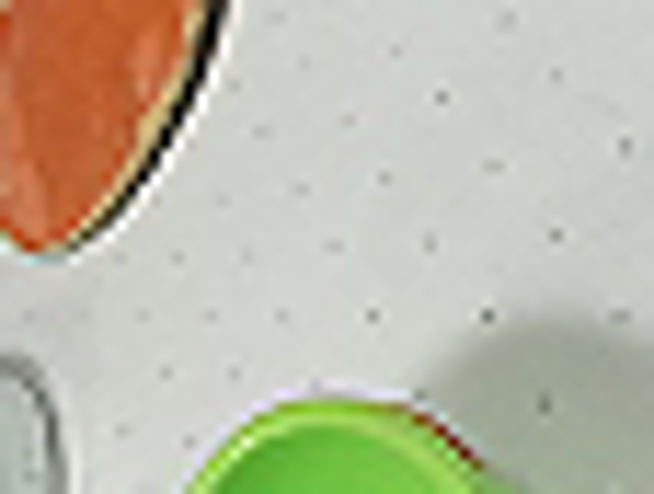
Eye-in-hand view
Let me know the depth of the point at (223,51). Somewhere near 33.7cm.
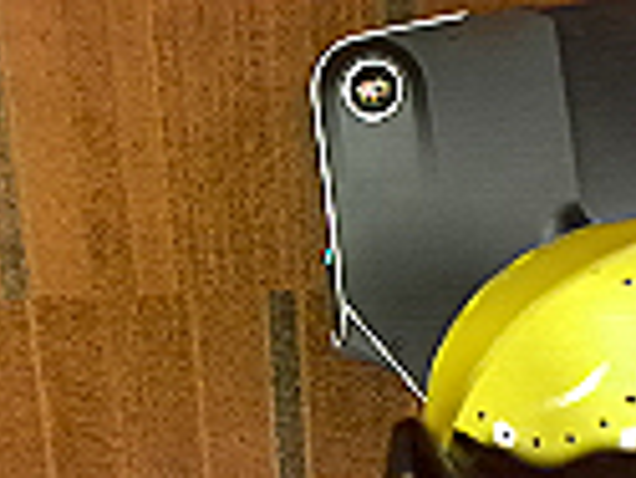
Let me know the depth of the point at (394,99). Somewhere near 40.5cm.
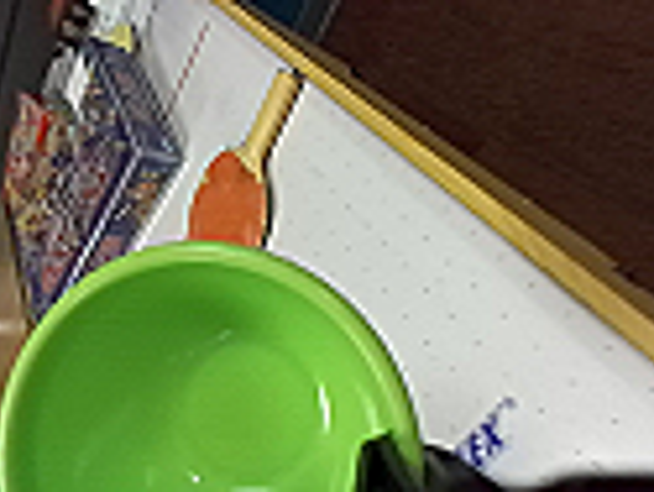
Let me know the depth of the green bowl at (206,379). Somewhere near 17.6cm.
